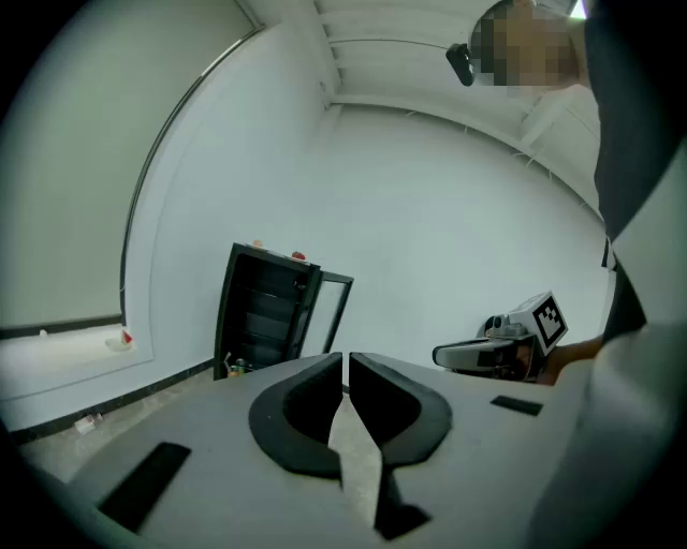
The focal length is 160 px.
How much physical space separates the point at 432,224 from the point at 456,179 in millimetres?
489

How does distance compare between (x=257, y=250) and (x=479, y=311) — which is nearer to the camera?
(x=257, y=250)

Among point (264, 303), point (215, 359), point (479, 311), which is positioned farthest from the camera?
point (479, 311)

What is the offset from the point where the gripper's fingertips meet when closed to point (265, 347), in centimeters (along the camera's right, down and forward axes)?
(-50.0, 40.9, 79.3)

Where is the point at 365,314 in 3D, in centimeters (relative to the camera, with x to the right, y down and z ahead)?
(16.6, 32.3, 125.6)

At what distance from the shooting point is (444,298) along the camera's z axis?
1.12m

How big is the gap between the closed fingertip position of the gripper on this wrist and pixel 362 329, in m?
1.22

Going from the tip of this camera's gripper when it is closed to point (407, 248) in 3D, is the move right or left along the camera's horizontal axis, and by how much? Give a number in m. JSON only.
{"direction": "right", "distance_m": 0.477}

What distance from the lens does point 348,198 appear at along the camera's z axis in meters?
1.30

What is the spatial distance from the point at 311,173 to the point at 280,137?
0.44 metres

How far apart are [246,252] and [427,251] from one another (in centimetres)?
118.6

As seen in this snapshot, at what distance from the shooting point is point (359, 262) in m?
1.28

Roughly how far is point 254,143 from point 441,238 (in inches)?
59.34

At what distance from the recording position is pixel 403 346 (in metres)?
1.20

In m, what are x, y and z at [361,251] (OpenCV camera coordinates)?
(0.133, -0.181, 1.275)

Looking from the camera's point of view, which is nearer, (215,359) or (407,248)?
(215,359)

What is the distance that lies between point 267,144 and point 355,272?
1.18m

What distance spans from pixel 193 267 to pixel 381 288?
1265 millimetres

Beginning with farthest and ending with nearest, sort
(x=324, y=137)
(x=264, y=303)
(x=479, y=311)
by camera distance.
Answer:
(x=324, y=137), (x=479, y=311), (x=264, y=303)

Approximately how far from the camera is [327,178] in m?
1.34

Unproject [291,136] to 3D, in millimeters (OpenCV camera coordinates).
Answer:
(-441, -1148, 1074)

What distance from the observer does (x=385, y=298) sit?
1227 millimetres

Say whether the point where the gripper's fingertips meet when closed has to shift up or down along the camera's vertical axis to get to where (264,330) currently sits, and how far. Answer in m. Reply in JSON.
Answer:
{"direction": "down", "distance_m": 0.288}

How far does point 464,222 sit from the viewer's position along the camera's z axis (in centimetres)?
108.5

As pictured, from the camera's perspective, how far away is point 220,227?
0.84 meters

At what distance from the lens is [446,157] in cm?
110.6

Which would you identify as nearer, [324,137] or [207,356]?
[207,356]
